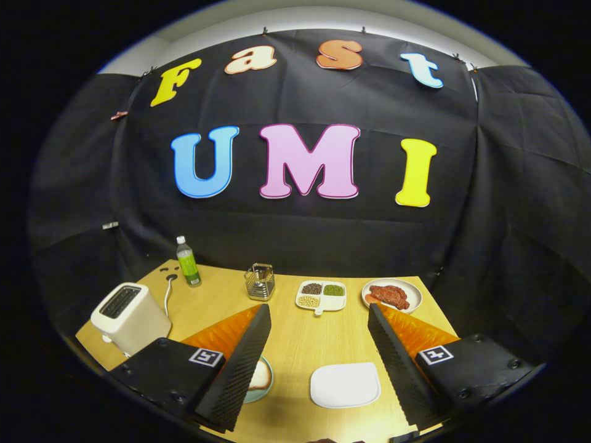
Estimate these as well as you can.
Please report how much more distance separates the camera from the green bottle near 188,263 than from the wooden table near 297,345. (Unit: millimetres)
~228 mm
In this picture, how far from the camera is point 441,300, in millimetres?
~724 mm
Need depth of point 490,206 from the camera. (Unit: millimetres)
~527 mm
